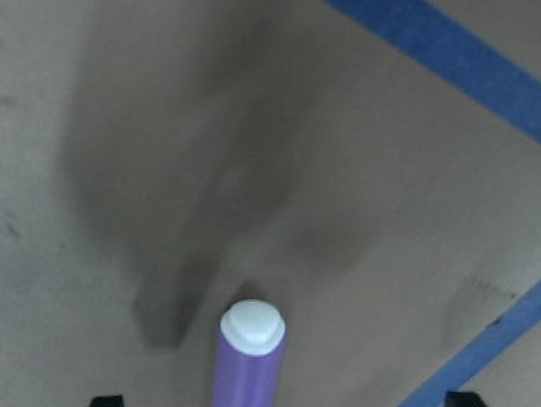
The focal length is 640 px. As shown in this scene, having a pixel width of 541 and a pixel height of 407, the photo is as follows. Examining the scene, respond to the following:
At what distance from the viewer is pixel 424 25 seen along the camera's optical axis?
12.3 cm

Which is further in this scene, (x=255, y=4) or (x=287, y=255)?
(x=287, y=255)

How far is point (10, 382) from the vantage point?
6.54 inches

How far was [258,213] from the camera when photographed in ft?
0.471

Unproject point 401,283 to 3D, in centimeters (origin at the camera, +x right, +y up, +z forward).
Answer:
(3.2, -1.9, 15.9)

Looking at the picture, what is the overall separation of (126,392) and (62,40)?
9.8cm

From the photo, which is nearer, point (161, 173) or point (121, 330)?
point (161, 173)

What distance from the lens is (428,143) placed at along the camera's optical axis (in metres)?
0.137

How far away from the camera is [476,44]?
0.126m

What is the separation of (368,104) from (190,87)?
36 mm

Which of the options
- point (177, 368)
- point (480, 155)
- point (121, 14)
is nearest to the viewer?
point (121, 14)

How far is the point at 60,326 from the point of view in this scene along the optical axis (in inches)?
6.17

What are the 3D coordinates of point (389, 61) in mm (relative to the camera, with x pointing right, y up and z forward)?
(23, 28, 126)

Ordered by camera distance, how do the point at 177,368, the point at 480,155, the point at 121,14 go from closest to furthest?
the point at 121,14, the point at 480,155, the point at 177,368

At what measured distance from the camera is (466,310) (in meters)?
0.166

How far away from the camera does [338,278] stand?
0.156m

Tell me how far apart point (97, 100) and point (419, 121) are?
6.6 centimetres

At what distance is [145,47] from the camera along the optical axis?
120mm

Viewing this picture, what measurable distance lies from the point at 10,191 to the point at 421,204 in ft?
0.295

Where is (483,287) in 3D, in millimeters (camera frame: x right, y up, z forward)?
(52, -21, 162)

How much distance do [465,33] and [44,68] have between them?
0.081m

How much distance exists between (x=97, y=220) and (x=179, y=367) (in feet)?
0.166

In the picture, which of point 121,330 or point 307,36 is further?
point 121,330
